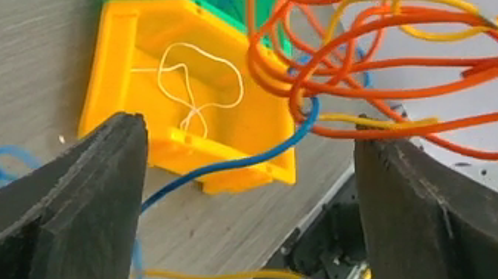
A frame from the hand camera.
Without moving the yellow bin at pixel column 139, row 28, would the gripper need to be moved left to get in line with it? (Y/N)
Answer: Y
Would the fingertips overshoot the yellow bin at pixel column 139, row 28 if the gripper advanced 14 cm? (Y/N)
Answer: N
